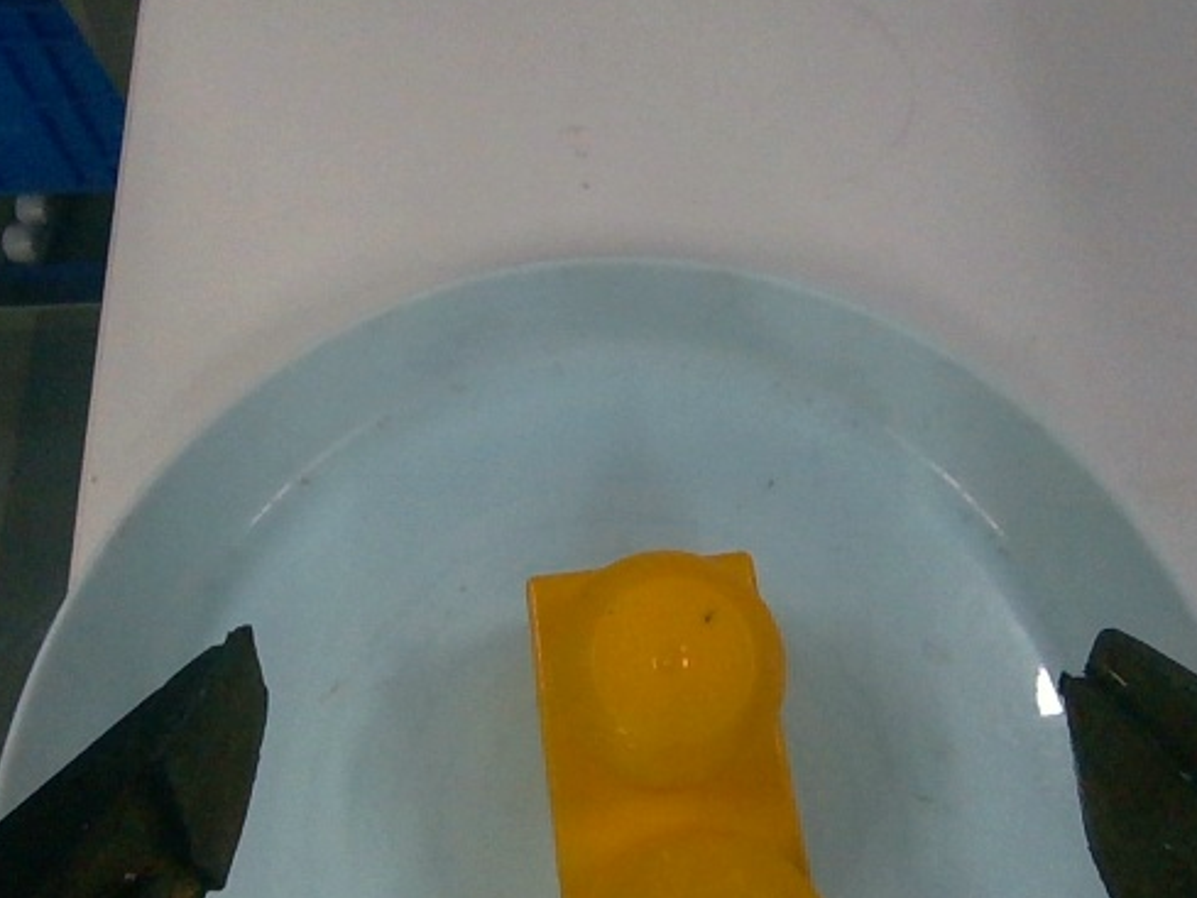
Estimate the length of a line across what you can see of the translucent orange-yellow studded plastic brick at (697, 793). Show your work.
Actual size ~ 2.8 cm
Edges: (552, 811), (791, 783)
Apparent size = sqrt((791 - 552)**2 + (811 - 783)**2) = 241 px
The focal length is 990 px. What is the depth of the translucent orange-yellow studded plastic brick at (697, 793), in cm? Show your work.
Distance from the camera = focal length * actual size / apparent size = 990 * 2.8 / 241 = 11.5 cm
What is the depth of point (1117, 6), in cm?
21.4
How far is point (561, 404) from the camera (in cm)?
17.5
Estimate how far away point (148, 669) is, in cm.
15.5
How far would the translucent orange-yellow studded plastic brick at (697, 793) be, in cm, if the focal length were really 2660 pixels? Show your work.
Distance from the camera = focal length * actual size / apparent size = 2660 * 2.8 / 241 = 30.9 cm
